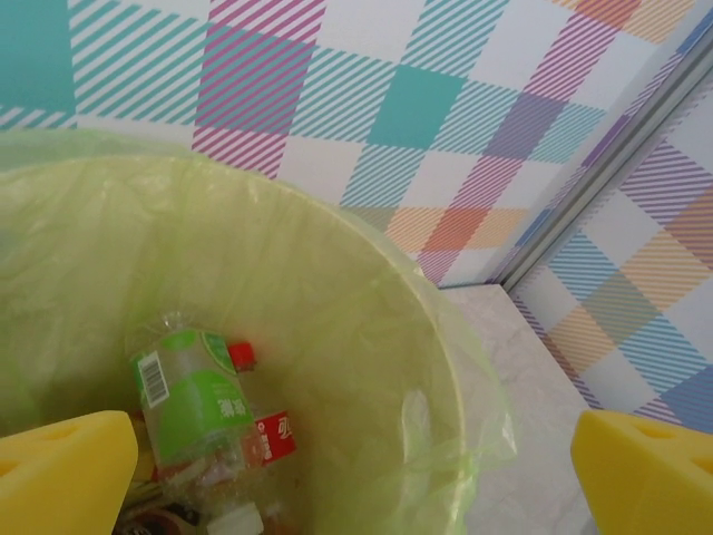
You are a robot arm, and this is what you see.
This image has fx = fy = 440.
### From this vantage point, how far off is the surface at x=256, y=448? Use centimeters. Use a full sentence.
The estimated depth of the surface at x=256, y=448 from the camera is 31.1 cm.

### Pick the nearer of the liner seen at x=446, y=369 and the green-labelled bottle seen at x=189, y=402. Use a full sentence.
Of the liner seen at x=446, y=369 and the green-labelled bottle seen at x=189, y=402, the shallower in depth is the liner.

### How much distance separates the camera from the surface at x=41, y=152? Use centimeters. Use a full sentence.
The range from the camera to the surface at x=41, y=152 is 21.7 cm.

### From the camera's viewpoint, is the surface at x=427, y=312 closer in than the surface at x=188, y=232? Reply YES or NO.
YES.

### From this vantage point, how far off is the surface at x=328, y=466? Use centimeters. Use a full sentence.
The camera is separated from the surface at x=328, y=466 by 32.7 cm.

### the surface at x=234, y=145 or the surface at x=282, y=19 nearer to camera
Use a full sentence.
Comparing how far the surface at x=234, y=145 and the surface at x=282, y=19 are from the camera, the nearer is the surface at x=282, y=19.

### Calculate the distance from the surface at x=188, y=232 to the green-labelled bottle seen at x=189, y=402. Use centimeters. Reply in plain English.
Straight-line distance, the surface at x=188, y=232 to the green-labelled bottle seen at x=189, y=402: 11.2 cm.

